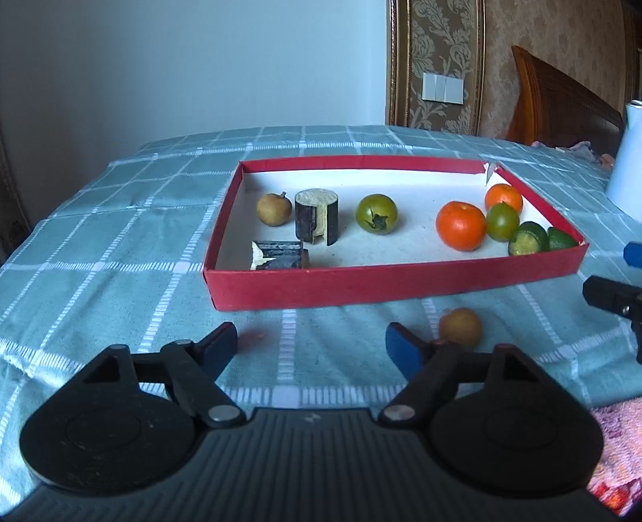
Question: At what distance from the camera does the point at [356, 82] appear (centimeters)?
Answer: That's 79.6cm.

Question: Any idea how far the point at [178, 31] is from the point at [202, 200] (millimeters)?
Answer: It comes to 644mm.

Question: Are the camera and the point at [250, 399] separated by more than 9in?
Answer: No

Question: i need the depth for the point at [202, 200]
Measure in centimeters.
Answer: It's about 31.8cm away.

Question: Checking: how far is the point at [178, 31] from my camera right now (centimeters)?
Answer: Estimated at 58.2cm.

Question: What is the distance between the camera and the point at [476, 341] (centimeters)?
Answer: Approximately 13.4cm.

